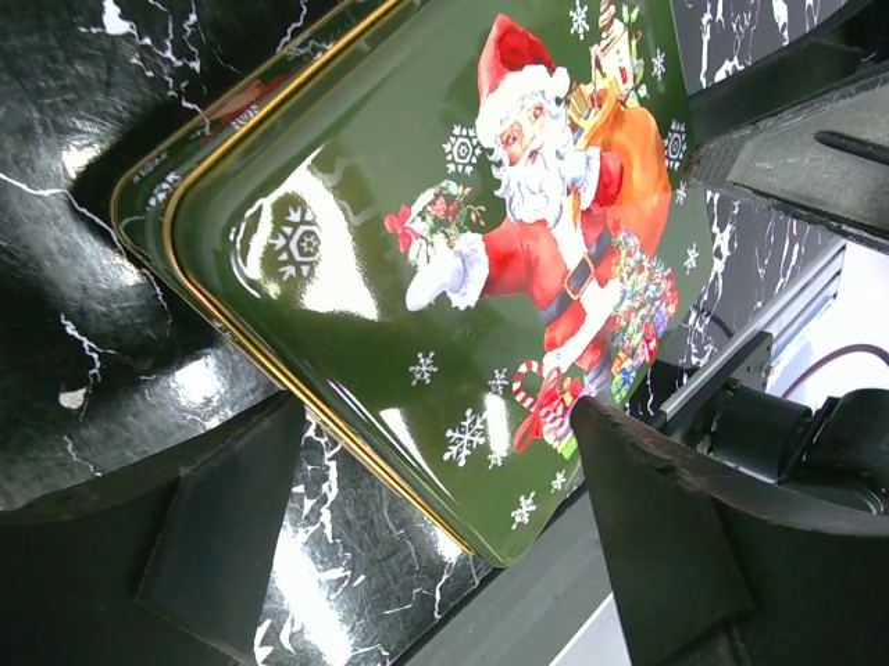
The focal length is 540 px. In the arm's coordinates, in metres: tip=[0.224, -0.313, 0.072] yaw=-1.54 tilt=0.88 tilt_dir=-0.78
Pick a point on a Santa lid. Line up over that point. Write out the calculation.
Santa lid: pixel (418, 208)
Spot straight below the gripper: (439, 408)
Error right in the image ≈ -0.011 m
Error up in the image ≈ 0.054 m
Image right, in the arm's axes = (cos(yaw), sin(yaw)) = (cos(-1.54), sin(-1.54)) = (0.031, -1.000)
Image up, in the arm's axes = (-sin(yaw), cos(yaw)) = (1.000, 0.031)
Move = error right × image right + error up × image up = -0.011 × (0.031, -1.000) + 0.054 × (1.000, 0.031) = (0.054, 0.013) m
Target = tip + move = (0.224, -0.313) + (0.054, 0.013) = (0.278, -0.300) m
Distance to move = √(0.054² + 0.013²) = 0.056 m
Lined up before the move (within 0.02 m)? 0.056 ≥ 0.02, so no
